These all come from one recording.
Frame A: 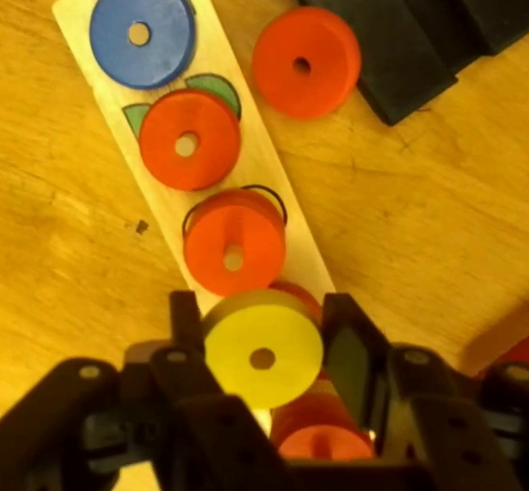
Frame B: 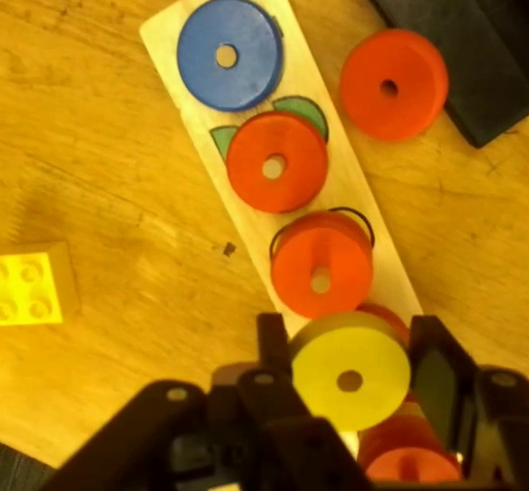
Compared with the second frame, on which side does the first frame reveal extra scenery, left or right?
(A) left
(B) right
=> (B) right
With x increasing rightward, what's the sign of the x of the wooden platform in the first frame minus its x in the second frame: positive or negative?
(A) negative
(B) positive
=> (A) negative
